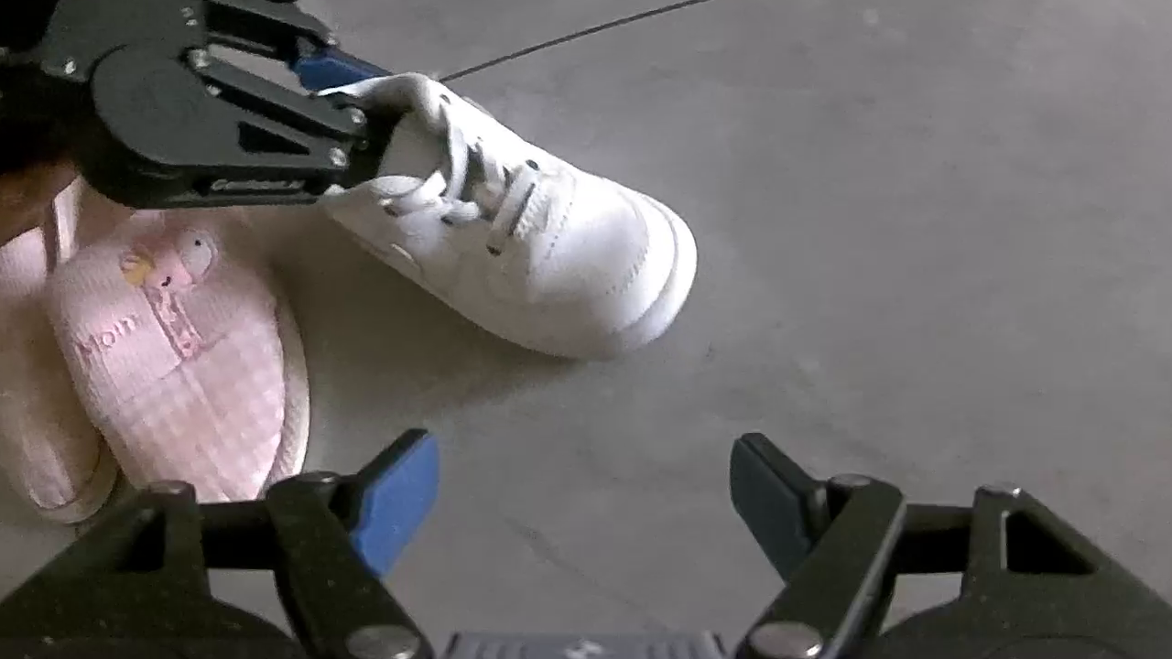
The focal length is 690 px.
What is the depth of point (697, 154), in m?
0.262
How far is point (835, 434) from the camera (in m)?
0.218
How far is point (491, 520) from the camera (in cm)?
22.6
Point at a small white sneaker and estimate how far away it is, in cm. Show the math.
Position in the image: (555, 256)
Opposite edges: (446, 302), (531, 145)
Size in pixels = √((531 − 446)² + (302 − 145)²) = 179 px
Real size ≈ 5.8 cm
Distance = focal length × real size ÷ size in pixels = 690 × 5.8 ÷ 179 = 22.4 cm
